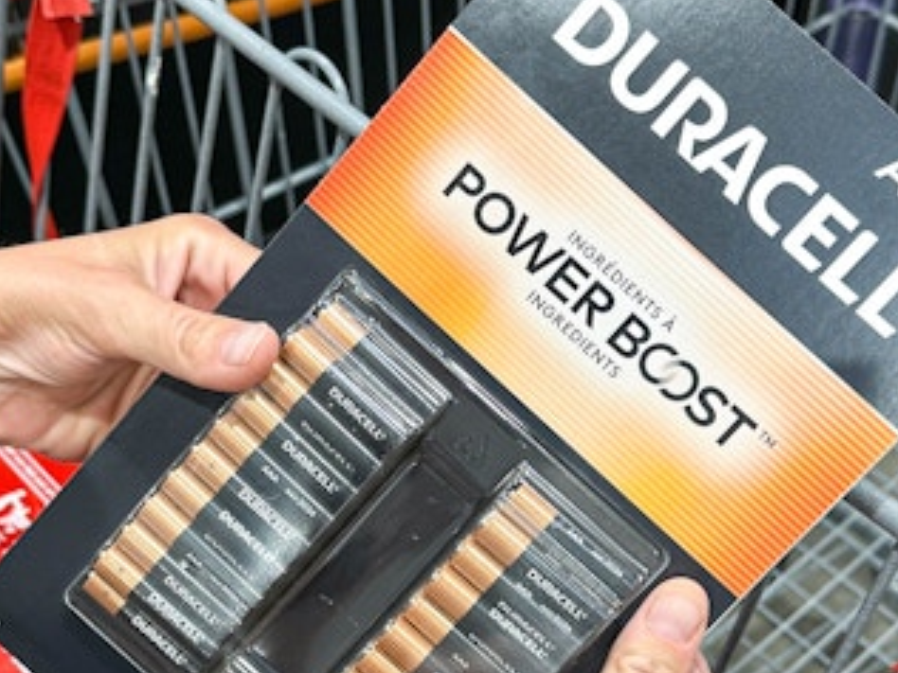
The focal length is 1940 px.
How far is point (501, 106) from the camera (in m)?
0.586
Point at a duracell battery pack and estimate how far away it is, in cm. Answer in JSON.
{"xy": [510, 407], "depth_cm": 59.7}
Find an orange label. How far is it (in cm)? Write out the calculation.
Location: (601, 316)
Endpoints: (379, 117), (822, 515)
Size in pixels = √((822 - 379)² + (515 - 117)²) = 596 px
Physical size ≈ 17.9 cm
Distance from the camera = focal length · physical size / size in pixels = 1940 · 17.9 / 596 = 58.3 cm
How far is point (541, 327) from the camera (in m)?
0.589
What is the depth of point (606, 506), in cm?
58.7
